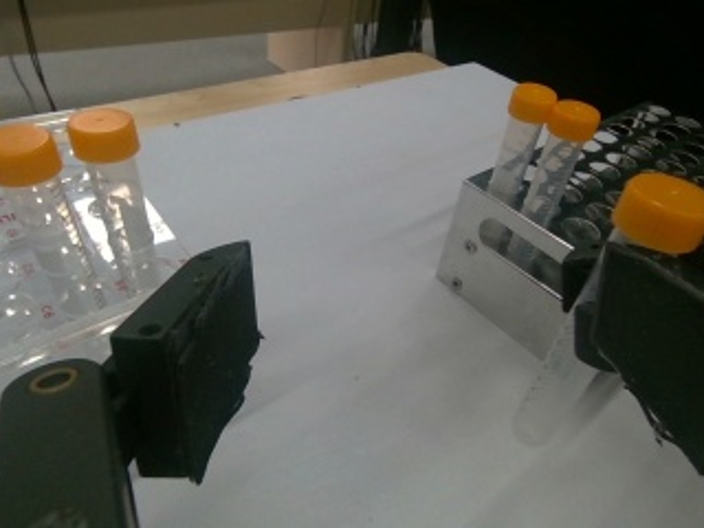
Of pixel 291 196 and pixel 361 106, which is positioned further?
pixel 361 106

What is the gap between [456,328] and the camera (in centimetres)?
27.4

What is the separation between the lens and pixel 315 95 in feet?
1.580

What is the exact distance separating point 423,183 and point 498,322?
15.0 centimetres

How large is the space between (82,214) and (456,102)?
0.409 metres

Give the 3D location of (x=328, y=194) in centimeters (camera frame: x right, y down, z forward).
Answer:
(-1.7, -5.2, 36.0)

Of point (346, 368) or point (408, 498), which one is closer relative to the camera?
point (408, 498)

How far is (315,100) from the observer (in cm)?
47.6

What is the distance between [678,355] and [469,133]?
0.418 meters

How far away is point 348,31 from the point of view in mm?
1720

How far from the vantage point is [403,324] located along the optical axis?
27.3cm

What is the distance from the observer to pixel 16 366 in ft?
0.505

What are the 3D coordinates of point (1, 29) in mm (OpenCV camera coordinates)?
(-865, -580, 1218)

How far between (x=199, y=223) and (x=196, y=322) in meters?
0.260

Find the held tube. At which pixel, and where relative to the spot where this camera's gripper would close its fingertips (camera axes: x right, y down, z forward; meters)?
(663, 212), offset (0.058, -0.014, -0.003)

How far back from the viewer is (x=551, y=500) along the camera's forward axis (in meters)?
0.205

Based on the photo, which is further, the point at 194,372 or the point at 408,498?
the point at 408,498

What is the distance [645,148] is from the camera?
30.7cm
